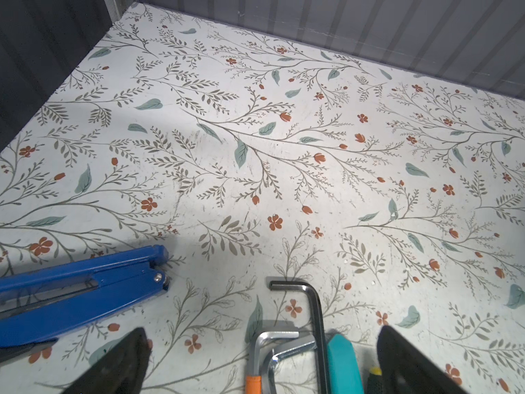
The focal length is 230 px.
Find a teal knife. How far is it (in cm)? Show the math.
Pixel: (346, 380)
Endpoints: (329, 376), (359, 373)
Size in pixels = √((359 - 329)² + (376 - 373)²) = 30 px
Actual size ≈ 2.4 cm
Distance from the camera = focal length × actual size / size in pixels = 230 × 2.4 / 30 = 18.4 cm
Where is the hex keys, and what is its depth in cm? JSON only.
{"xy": [276, 336], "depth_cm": 18.9}
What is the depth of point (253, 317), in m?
0.20
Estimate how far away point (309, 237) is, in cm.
24.2
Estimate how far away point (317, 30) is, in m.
0.43
